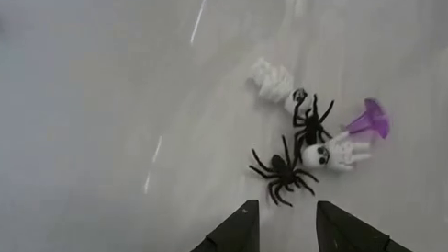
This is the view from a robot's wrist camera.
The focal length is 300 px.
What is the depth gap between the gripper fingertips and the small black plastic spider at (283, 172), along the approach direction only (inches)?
Around 1.4 in to go.

